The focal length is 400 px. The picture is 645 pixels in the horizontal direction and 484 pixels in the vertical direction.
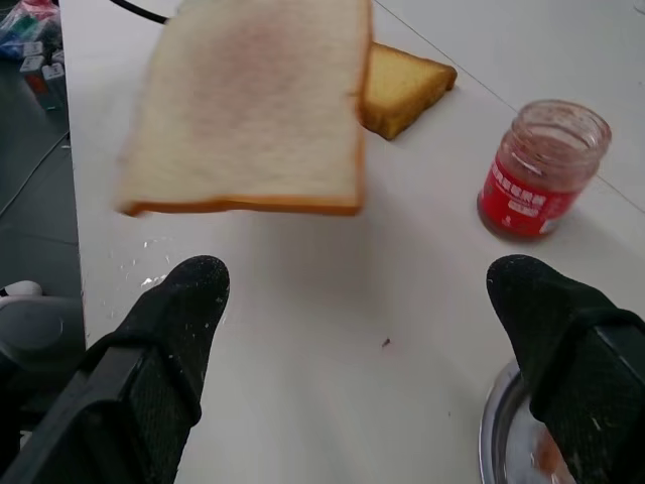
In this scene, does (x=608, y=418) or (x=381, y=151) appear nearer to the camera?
(x=608, y=418)

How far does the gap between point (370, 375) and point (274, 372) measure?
0.175 ft

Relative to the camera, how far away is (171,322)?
71mm

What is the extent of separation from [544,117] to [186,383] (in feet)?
0.835

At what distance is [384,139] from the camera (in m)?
0.347

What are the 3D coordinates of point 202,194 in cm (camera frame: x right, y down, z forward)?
(-4.4, -1.9, 15.2)

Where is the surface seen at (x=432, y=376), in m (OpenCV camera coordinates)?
(0.064, 0.074, 0.221)

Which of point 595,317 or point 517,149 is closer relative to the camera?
point 595,317

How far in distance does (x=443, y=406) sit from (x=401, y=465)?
0.124ft

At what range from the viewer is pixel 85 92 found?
0.405 m

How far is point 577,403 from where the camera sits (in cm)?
6.8

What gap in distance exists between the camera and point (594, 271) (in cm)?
26.3

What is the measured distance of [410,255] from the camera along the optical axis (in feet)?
0.882

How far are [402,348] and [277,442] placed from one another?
0.085 meters

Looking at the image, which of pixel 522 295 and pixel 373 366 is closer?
pixel 522 295

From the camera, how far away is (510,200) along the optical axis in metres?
0.255

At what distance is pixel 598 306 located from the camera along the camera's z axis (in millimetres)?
70

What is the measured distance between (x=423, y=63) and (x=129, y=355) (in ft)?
1.306

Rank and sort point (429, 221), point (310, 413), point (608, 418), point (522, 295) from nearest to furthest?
point (608, 418) → point (522, 295) → point (310, 413) → point (429, 221)

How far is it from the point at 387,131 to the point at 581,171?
0.153 metres

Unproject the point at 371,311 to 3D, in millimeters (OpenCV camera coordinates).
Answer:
(33, 41, 242)

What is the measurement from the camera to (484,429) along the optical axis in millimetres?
188

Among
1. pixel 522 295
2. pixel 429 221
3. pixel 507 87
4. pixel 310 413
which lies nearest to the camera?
pixel 522 295
